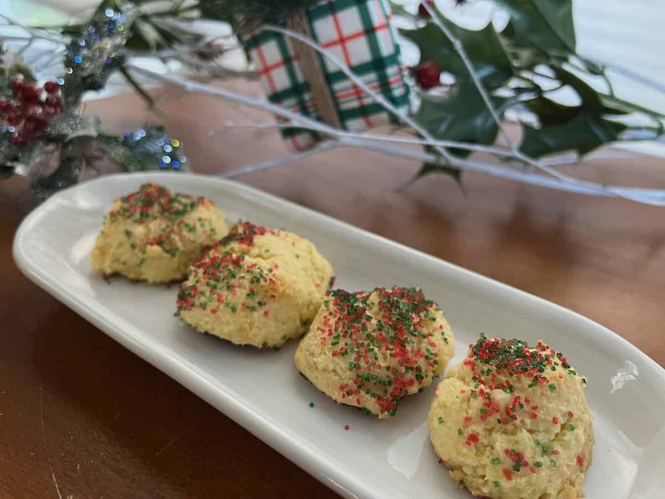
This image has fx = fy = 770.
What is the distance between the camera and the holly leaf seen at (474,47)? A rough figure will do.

329 mm

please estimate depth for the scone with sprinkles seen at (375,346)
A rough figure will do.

251 mm

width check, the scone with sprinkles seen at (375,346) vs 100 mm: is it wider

No

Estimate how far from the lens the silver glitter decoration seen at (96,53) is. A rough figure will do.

321 mm

